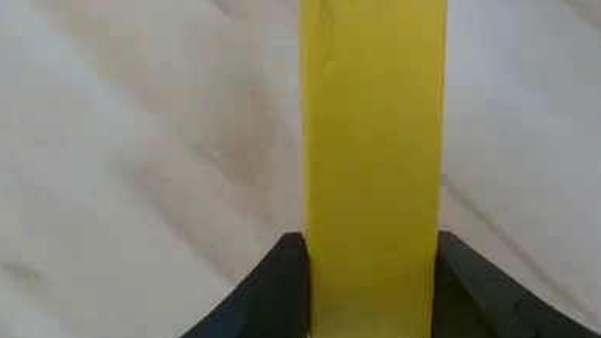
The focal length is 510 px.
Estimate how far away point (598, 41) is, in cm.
14.4
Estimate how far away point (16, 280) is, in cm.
18.1
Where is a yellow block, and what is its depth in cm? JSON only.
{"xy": [371, 16], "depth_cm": 8.5}
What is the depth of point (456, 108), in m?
0.152
